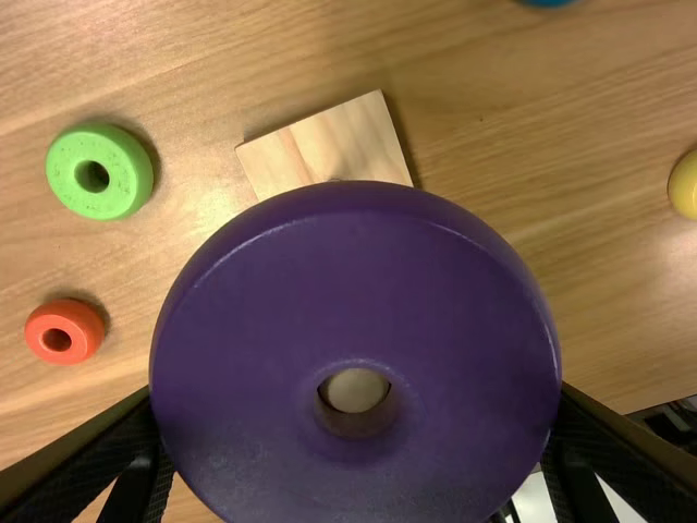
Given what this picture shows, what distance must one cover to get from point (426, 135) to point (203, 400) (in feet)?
0.685

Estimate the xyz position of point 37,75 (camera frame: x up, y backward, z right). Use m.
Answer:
(0.097, -0.222, -0.165)

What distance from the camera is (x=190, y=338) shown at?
7.4 centimetres

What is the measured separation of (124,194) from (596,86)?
272 millimetres

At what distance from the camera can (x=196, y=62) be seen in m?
0.225

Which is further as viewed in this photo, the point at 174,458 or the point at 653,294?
the point at 653,294

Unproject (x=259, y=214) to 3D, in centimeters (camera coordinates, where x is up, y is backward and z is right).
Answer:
(0.8, -7.4, -1.6)

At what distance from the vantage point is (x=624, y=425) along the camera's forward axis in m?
0.065

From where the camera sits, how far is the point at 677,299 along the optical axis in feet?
0.998

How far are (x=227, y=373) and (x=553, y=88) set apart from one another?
9.71 inches

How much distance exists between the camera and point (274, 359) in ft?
0.247

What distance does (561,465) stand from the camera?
2.79 inches

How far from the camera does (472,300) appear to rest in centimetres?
7.2

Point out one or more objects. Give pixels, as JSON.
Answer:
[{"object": "purple ring", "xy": [354, 271]}, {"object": "orange ring", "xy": [64, 331]}, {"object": "light green ring", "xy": [99, 172]}]

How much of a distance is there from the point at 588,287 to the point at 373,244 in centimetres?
27.9

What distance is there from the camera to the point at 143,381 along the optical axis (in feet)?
0.988

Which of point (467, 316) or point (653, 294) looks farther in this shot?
point (653, 294)

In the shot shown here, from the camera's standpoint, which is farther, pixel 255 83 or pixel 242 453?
pixel 255 83
